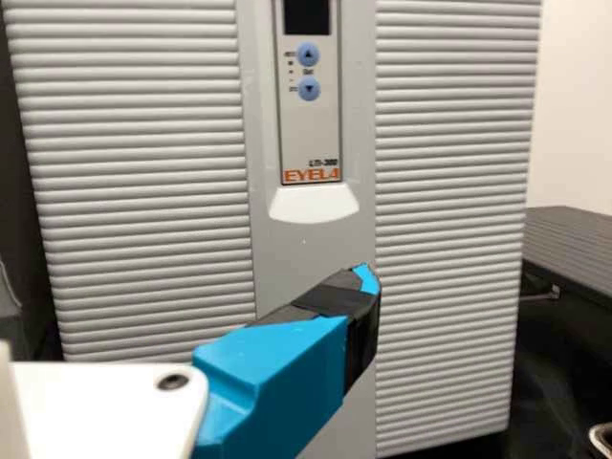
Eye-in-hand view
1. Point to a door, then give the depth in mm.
(449, 172), 289 millimeters
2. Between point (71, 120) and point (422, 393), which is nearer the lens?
point (71, 120)
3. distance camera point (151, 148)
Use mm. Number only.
249
